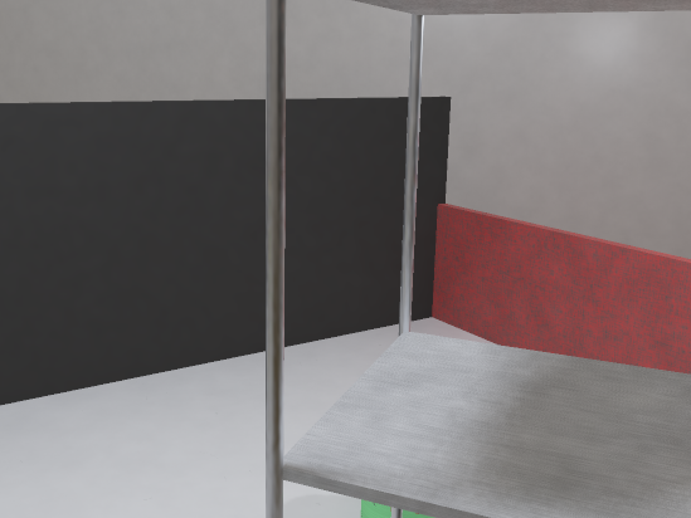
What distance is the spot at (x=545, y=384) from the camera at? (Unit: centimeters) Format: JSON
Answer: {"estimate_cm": 57.6}
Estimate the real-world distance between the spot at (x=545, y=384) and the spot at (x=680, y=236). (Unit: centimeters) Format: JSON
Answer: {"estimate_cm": 219.4}
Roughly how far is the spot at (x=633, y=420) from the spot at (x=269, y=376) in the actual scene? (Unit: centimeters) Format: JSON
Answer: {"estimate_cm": 25.3}
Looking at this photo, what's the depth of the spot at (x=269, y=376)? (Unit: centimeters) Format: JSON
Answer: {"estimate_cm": 42.8}
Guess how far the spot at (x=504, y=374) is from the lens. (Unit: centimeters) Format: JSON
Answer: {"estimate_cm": 59.2}
